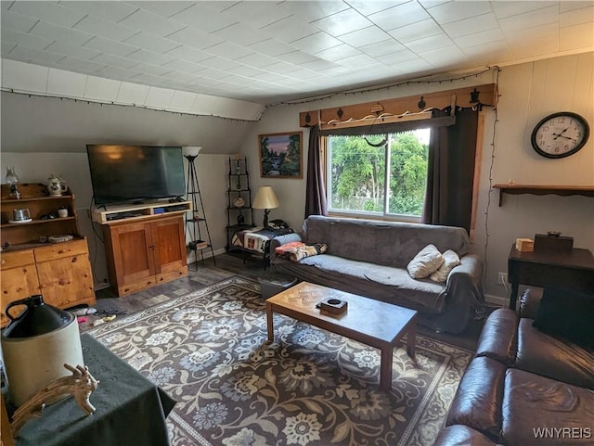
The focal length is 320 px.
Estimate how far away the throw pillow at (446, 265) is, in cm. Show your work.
Edges: (454, 251), (436, 282)
Actual size ≈ 32.7 cm
Apparent size = √((454 − 436)² + (282 − 251)²) = 36 px
Distance from the camera = focal length × actual size / apparent size = 320 × 32.7 / 36 = 290.7 cm
